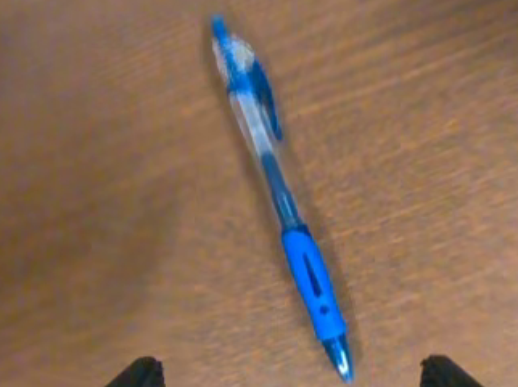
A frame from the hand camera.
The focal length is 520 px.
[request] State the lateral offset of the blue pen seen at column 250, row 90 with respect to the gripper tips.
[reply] 0.018 m to the left, more or less.
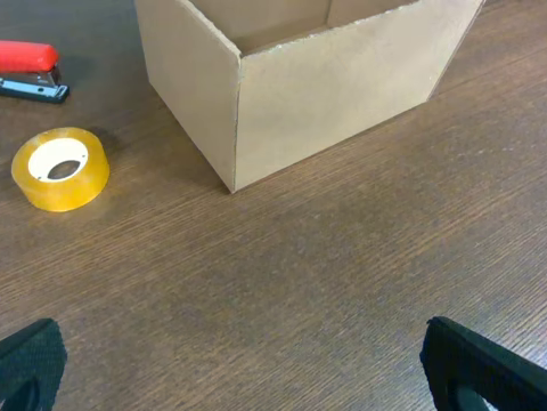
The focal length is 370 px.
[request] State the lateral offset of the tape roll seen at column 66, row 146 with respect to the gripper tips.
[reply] 0.119 m to the left, more or less.
